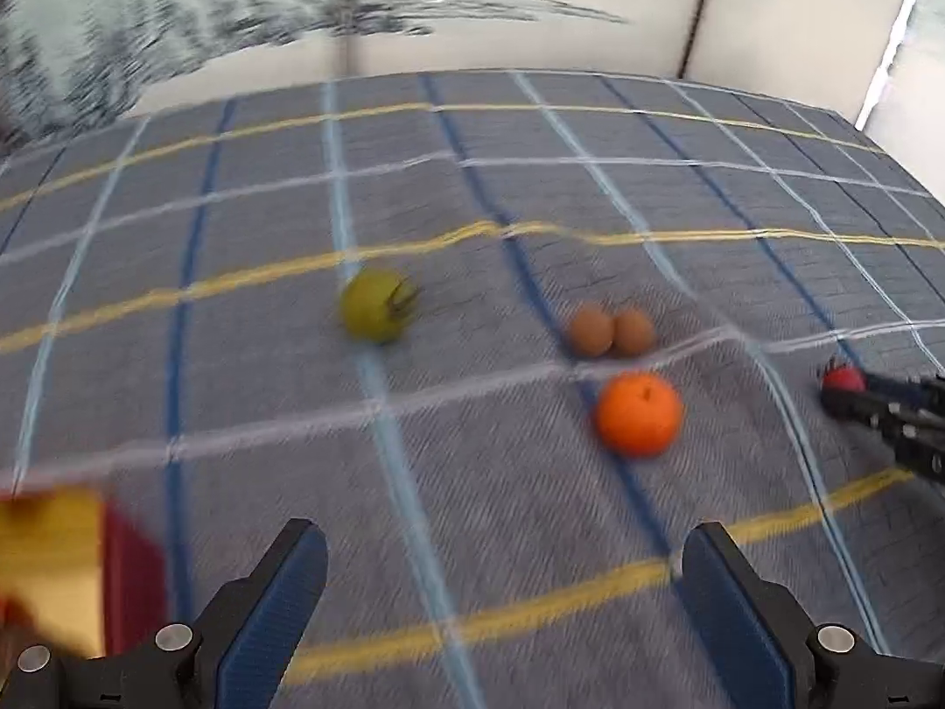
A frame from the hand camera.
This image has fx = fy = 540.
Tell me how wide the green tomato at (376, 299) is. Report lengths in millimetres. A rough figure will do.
The green tomato at (376, 299): about 37 mm.
